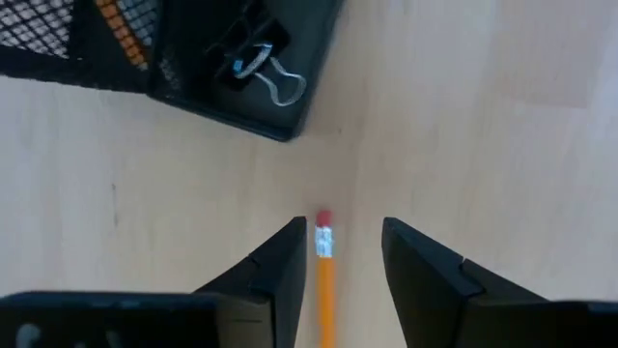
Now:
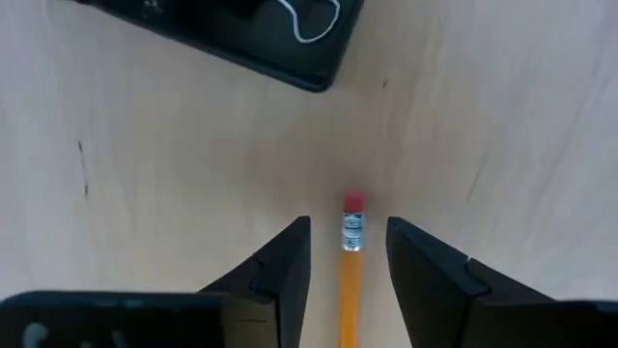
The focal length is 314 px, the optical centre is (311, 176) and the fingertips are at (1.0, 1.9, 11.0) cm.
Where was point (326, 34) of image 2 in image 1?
[298, 99]
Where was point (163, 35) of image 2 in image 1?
[179, 107]
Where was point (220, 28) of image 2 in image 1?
[221, 100]
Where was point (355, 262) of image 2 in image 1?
[329, 267]
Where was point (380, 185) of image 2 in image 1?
[342, 204]
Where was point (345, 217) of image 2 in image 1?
[318, 229]
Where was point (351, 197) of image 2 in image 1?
[321, 213]
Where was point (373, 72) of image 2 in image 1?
[330, 123]
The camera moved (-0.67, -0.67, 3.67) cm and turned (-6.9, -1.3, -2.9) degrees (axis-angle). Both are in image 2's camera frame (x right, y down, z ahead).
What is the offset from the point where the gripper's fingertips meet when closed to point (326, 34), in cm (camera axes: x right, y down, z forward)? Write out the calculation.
Match in image 1: (298, 99)
Lens distortion: small
Corrected for the turn = (298, 99) rotated by (6.9, 1.3, 2.9) degrees = (310, 57)
Disparity in y = 57 - 34 = 23 px
Pixels from centre = 57 - 176 = -119 px
Depth = (focal length × move down - pixels from centre × move ahead) / disparity = (314 × (-0.67) - (-119) × 3.67) / 23 = (-210.38 - (-436.73)) / 23 = 226.35 / 23 = 9.8 cm
Right of the camera = (x - centre x) × depth / focal length = (326 - 311) × 9.8 / 314 = 0.5 cm
Down from the camera = (y - centre y) × depth / focal length = (34 - 176) × 9.8 / 314 = -4.4 cm
From the fingertips = (right, down, depth) - fingertips = (0.5, -4.4, 9.8) - (1.0, 1.9, 11.0) = (-0.5, -6.3, -1.2) cm
Would the fingertips close on that exact spot? no
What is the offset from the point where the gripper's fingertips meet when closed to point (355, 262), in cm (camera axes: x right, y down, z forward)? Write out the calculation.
Match in image 1: (329, 267)
Lens distortion: small
Corrected for the turn = (329, 267) rotated by (6.9, 1.3, 2.9) degrees = (332, 228)
Disparity in y = 228 - 262 = -34 px
Pixels from centre = 228 - 176 = 52 px
Depth = (focal length × move down - pixels from centre × move ahead) / disparity = (314 × (-0.67) - 52 × 3.67) / (-34) = (-210.38 - 190.84) / (-34) = -401.22 / (-34) = 11.8 cm
Right of the camera = (x - centre x) × depth / focal length = (355 - 311) × 11.8 / 314 = 1.7 cm
Down from the camera = (y - centre y) × depth / focal length = (262 - 176) × 11.8 / 314 = 3.2 cm
From the fingertips = (right, down, depth) - fingertips = (1.7, 3.2, 11.8) - (1.0, 1.9, 11.0) = (0.7, 1.3, 0.8) cm
Would the fingertips close on that exact spot? maybe
